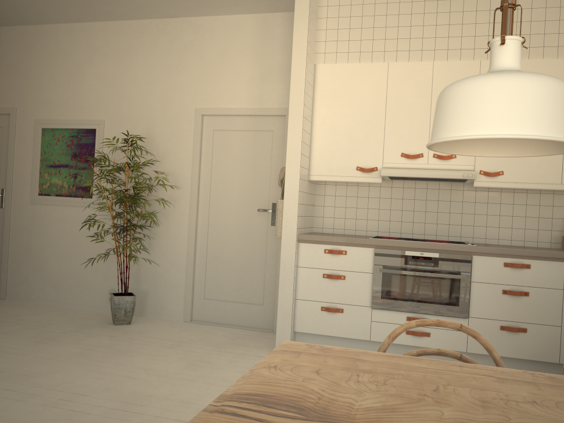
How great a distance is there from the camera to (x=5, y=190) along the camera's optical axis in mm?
5502

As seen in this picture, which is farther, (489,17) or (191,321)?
(191,321)

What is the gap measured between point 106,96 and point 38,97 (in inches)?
31.7

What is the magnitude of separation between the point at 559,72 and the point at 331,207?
2.02 meters

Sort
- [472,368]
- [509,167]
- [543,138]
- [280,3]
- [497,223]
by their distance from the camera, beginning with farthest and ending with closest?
[280,3] → [497,223] → [509,167] → [472,368] → [543,138]

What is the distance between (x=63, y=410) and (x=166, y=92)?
3162mm

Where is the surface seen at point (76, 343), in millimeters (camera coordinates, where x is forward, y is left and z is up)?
(3965, 1581, -1012)

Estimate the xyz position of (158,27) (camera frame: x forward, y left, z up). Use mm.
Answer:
(5006, 1196, 1791)

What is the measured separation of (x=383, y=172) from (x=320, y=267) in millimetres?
873

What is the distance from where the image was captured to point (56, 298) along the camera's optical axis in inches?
208

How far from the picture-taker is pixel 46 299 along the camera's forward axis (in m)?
5.31

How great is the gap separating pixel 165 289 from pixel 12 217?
1925mm

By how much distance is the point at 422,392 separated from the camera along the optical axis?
3.37 ft

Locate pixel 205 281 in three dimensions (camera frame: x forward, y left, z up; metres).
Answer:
(4.87, 0.72, -0.66)

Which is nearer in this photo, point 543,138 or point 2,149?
point 543,138

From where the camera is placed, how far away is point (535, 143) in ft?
2.91

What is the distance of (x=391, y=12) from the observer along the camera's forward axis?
4.08 meters

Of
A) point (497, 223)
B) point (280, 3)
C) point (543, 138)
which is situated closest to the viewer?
point (543, 138)

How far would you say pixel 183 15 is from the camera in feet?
16.0

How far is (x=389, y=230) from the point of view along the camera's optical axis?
14.4 ft

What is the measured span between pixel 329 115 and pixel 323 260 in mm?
1187

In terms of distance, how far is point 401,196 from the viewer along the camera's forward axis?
436 centimetres

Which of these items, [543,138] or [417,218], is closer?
[543,138]
